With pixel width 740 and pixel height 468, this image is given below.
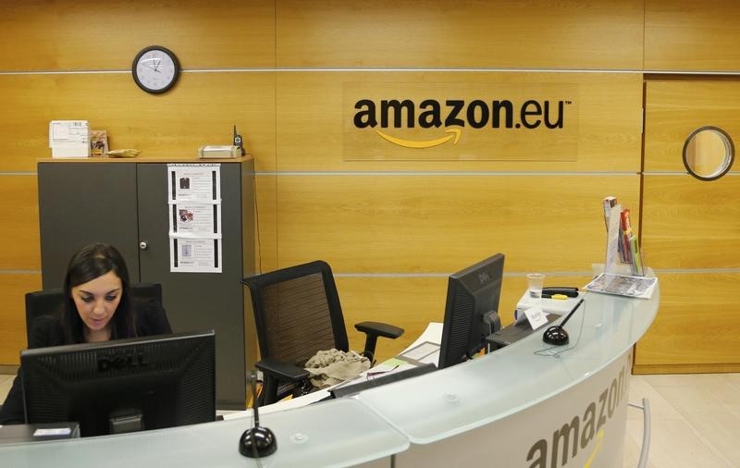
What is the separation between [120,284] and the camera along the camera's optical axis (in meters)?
2.54

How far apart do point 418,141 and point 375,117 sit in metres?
0.34

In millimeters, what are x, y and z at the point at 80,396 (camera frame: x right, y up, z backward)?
(-668, -374, -1620)

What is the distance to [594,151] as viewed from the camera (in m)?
4.82

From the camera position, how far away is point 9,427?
60.7 inches

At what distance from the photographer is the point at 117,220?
4355 millimetres

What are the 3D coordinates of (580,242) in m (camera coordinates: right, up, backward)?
(1.46, -0.06, -4.87)

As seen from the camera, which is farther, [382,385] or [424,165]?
[424,165]

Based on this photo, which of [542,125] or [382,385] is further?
[542,125]

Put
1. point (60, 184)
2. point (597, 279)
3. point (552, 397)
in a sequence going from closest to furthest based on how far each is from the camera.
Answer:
point (552, 397), point (597, 279), point (60, 184)

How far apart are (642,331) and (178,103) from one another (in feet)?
11.1

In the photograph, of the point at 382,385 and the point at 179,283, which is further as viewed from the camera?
the point at 179,283

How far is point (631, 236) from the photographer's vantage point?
11.0 ft

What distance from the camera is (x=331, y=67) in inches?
186

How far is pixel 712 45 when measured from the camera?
15.8ft

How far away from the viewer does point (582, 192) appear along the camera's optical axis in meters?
4.84

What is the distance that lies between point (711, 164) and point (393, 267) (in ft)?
7.66

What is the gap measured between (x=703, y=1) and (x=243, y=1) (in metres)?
3.10

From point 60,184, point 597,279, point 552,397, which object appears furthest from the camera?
point 60,184

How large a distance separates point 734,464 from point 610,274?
139 centimetres

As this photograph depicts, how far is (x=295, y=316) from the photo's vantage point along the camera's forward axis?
3338mm

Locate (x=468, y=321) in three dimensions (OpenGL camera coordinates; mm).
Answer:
(348, -309, -2486)

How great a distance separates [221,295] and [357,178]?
3.97ft
